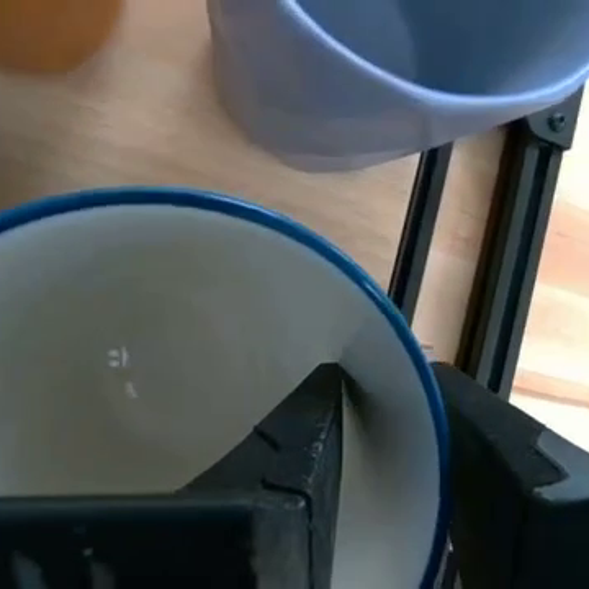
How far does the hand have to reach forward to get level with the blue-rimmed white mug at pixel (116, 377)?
0.020 metres
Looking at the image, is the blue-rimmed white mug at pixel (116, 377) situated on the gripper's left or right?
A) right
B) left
B) left
